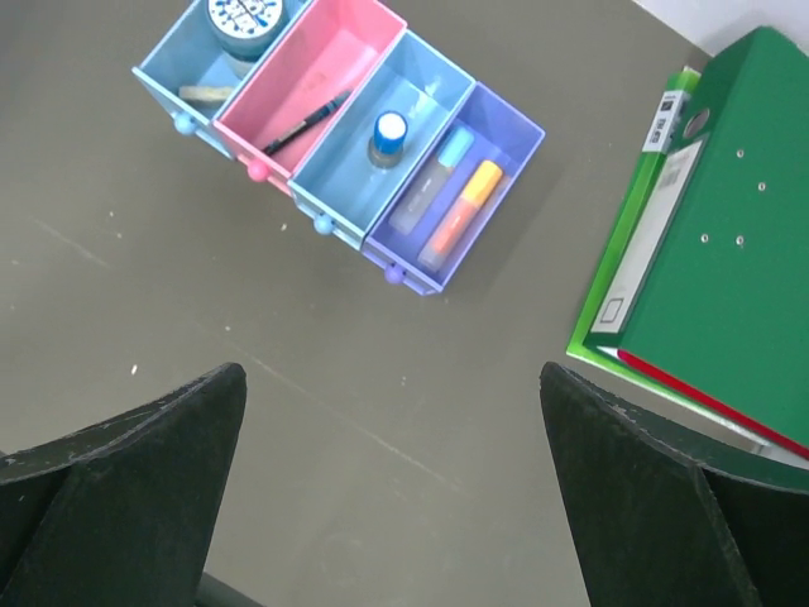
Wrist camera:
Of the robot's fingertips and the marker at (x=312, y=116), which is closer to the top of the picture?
The marker at (x=312, y=116) is closer to the top edge than the robot's fingertips.

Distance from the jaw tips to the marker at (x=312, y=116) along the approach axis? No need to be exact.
About 14 inches along the axis.

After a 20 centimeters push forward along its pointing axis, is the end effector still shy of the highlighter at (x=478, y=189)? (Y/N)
Y

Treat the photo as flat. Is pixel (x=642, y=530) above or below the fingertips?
Pixel (x=642, y=530) appears below the fingertips in the photo.

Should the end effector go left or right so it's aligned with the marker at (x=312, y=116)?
Looks like left.

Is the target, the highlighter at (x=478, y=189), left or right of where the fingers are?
right

